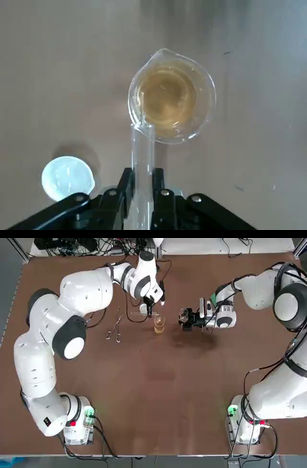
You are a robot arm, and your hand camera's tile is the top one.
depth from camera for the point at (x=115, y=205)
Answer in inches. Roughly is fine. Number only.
4
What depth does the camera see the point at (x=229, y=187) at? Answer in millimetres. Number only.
289
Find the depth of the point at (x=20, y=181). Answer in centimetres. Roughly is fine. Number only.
26
